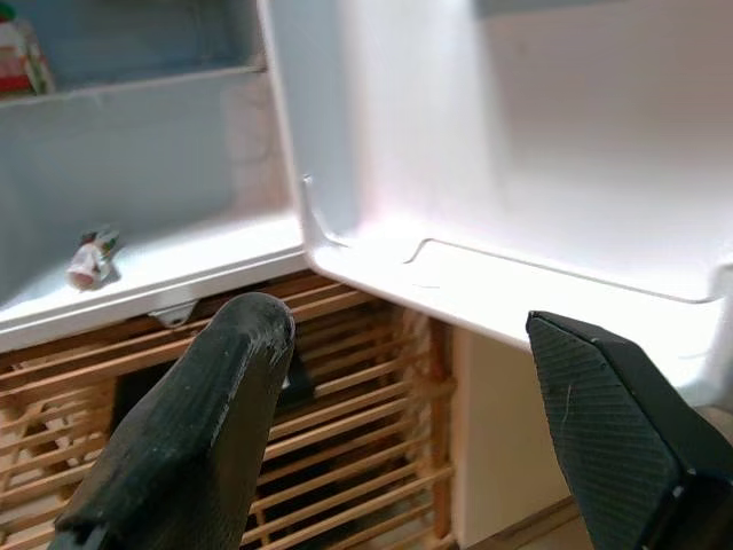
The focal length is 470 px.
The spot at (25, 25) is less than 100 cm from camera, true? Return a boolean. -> true
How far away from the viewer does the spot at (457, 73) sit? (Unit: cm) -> 30.6 cm
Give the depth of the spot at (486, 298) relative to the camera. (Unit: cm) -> 31.6 cm
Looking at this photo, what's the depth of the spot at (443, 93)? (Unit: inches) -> 12.5 in
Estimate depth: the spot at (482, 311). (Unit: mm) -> 308 mm
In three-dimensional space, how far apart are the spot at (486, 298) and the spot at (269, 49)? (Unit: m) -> 0.237 m
